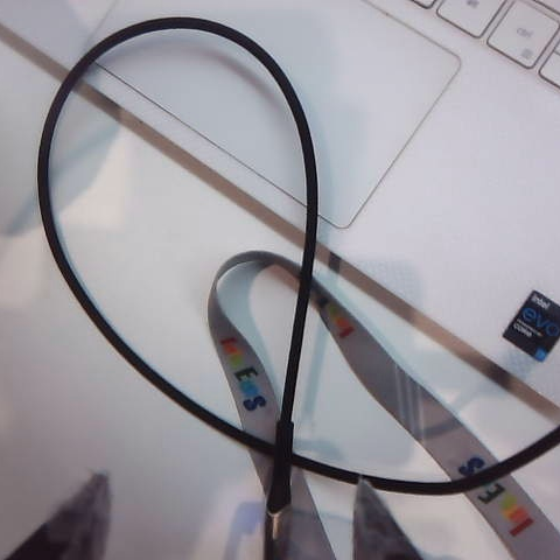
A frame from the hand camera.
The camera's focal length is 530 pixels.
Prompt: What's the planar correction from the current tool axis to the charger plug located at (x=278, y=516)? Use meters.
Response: Roughly 0.007 metres right and 0.073 metres down.

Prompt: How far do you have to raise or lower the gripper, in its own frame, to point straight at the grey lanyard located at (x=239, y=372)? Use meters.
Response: It's 0.039 metres down in the gripper's frame.

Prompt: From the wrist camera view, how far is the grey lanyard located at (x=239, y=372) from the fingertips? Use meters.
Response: 0.084 metres, roughly.

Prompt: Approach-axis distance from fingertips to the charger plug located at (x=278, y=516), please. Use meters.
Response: 0.044 metres or so.

